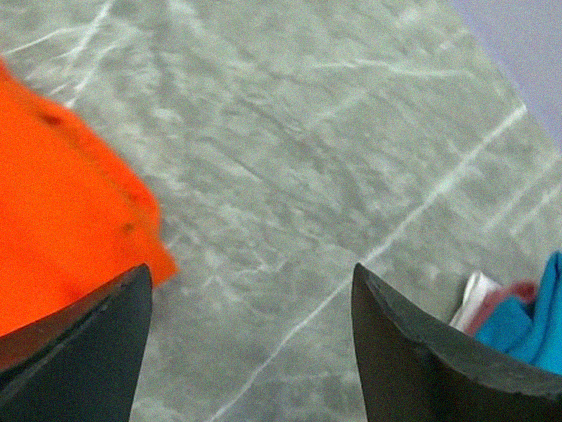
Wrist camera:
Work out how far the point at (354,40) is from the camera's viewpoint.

27.0 cm

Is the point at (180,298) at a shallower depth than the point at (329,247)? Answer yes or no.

yes

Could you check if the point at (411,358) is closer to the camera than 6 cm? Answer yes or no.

no

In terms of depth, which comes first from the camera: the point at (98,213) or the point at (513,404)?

the point at (513,404)

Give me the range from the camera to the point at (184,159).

22.6 cm

